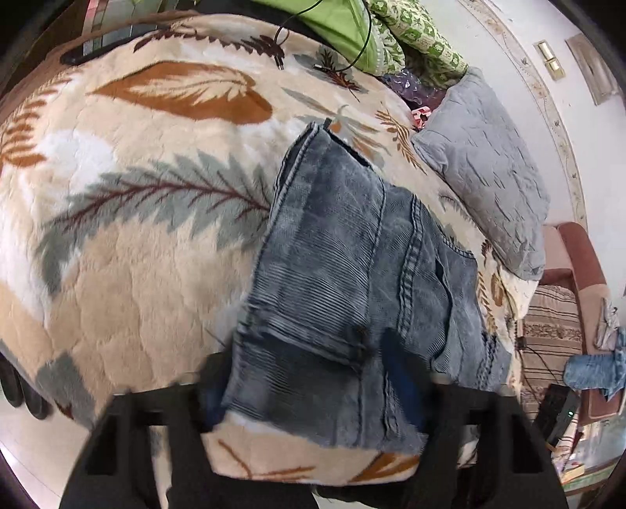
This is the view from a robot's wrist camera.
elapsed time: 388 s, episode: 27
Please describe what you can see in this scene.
A folded dark grey denim garment lies on a bed, with black gripper fingers reaching in from the bottom of the view. A grey pillow and some green fabric are at the far side of the bed. To the right there is a reddish-brown seat with a striped cover and some clothing on it.
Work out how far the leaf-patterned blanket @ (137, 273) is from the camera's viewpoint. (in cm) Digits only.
9.6
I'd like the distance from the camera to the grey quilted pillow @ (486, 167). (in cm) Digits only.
42.1
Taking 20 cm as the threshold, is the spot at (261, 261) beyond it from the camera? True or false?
False
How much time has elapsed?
The elapsed time is 388 s.
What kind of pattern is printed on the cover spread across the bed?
Large leaves and leafy sprigs
